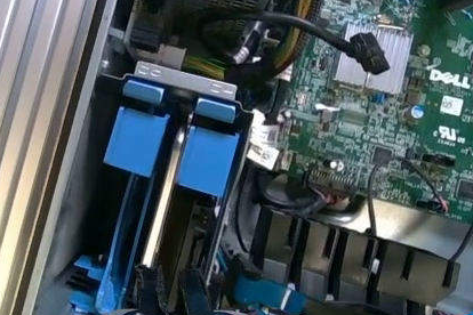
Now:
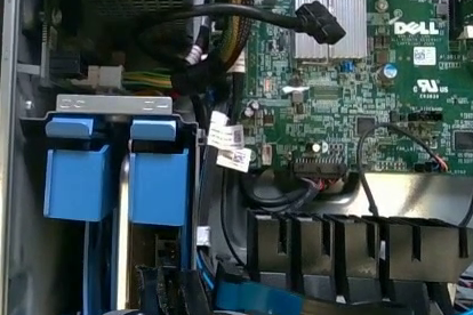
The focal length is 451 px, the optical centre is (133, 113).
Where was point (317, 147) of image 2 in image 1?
[334, 165]
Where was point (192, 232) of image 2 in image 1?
[226, 205]
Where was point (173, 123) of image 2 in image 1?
[233, 108]
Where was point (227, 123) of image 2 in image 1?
[264, 123]
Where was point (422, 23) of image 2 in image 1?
[456, 75]
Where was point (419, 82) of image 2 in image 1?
[441, 128]
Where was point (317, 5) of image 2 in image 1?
[370, 36]
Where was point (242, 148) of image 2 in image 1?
[272, 148]
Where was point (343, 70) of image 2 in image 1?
[374, 100]
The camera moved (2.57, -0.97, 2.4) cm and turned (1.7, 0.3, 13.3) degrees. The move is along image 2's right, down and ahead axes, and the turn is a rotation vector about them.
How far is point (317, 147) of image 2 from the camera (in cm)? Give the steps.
Same point in image 1: (334, 165)
Lens distortion: small
With the camera's turn undone = (334, 165) rotated by (-1.7, -0.3, -13.3) degrees = (340, 131)
Disparity in x = 340 - 317 = 23 px
Pixels from centre = 340 - 133 = 207 px
Depth = (focal length * move right - pixels from centre * move ahead) / disparity = (451 * 2.57 - 207 * 2.4) / 23 = (1159.07 - 496.8) / 23 = 662.27 / 23 = 28.8 cm
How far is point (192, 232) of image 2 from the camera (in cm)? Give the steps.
Same point in image 1: (226, 205)
Lens distortion: small
With the camera's turn undone = (226, 205) rotated by (-1.7, -0.3, -13.3) degrees = (244, 195)
Disparity in x = 244 - 192 = 52 px
Pixels from centre = 244 - 133 = 111 px
Depth = (focal length * move right - pixels from centre * move ahead) / disparity = (451 * 2.57 - 111 * 2.4) / 52 = (1159.07 - 266.4) / 52 = 892.67 / 52 = 17.2 cm
